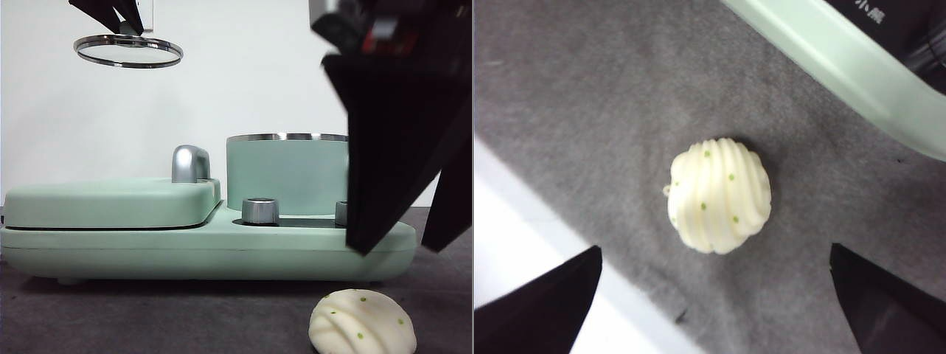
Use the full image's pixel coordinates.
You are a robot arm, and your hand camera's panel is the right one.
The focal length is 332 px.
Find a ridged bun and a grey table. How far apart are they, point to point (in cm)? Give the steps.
Ridged bun: at (719, 195), depth ≈ 15.7 cm
Grey table: at (586, 112), depth ≈ 19.5 cm
Offset across the image ≈ 9.0 cm
Depth offset = 19.5 - 15.7 = 3.8 cm
Total distance = √(offset across the image² + depth offset²) = √(9.0² + 3.8²) = 9.8 cm
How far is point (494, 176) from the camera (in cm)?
20.6
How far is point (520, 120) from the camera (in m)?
0.201
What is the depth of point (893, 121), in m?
0.125
